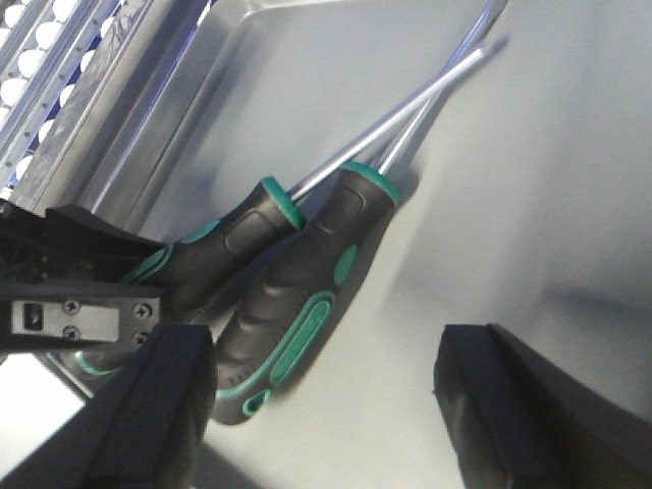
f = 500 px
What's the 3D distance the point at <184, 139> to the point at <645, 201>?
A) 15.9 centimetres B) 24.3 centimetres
B
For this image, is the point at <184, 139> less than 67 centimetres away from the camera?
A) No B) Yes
B
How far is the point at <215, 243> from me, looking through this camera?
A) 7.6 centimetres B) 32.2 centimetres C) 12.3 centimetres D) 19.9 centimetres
D
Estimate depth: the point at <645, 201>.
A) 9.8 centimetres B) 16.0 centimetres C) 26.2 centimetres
B
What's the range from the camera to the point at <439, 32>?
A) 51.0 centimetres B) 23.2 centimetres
B
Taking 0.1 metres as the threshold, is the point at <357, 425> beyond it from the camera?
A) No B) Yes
B
